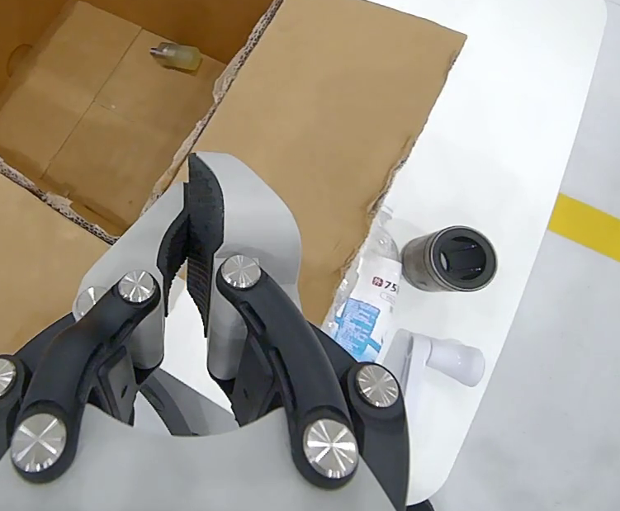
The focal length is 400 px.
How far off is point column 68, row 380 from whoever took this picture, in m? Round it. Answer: Point column 68, row 380 sits about 0.06 m away.
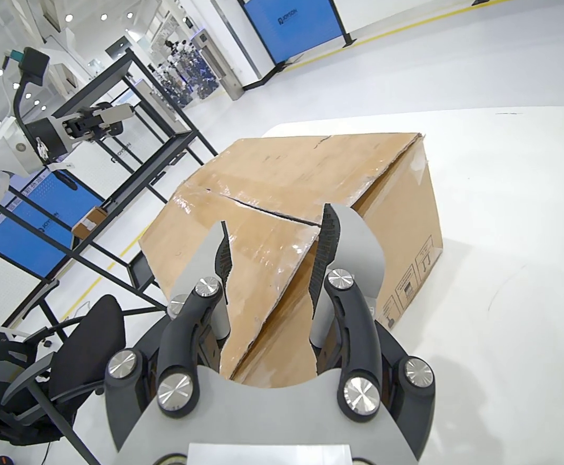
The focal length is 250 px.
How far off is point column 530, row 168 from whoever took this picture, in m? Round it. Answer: Point column 530, row 168 sits about 0.30 m away.
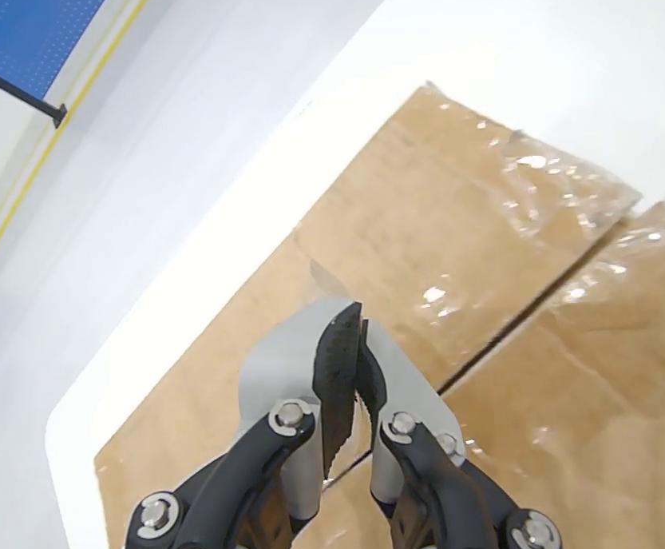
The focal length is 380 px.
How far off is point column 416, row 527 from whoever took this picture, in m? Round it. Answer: Point column 416, row 527 sits about 0.07 m away.
